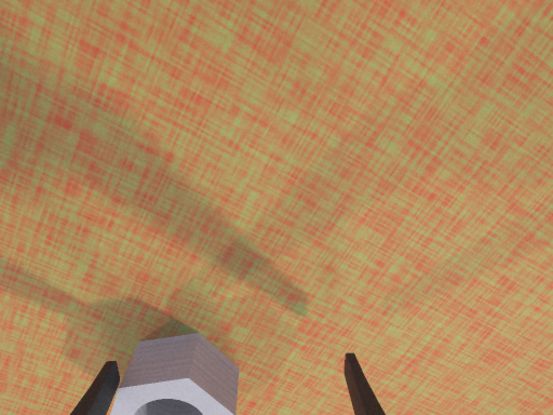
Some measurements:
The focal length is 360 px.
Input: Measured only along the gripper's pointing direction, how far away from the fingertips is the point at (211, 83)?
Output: roughly 0.015 m
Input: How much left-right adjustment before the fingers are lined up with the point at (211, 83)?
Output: 0.003 m to the left
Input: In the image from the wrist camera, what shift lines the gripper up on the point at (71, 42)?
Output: 0.039 m to the left / 0.097 m up
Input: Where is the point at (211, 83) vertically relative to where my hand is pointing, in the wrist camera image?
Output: 0.087 m up
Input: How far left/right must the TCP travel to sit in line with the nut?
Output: 0.016 m to the left
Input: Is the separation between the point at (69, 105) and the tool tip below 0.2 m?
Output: yes
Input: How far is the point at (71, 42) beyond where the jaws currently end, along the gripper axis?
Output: roughly 0.015 m
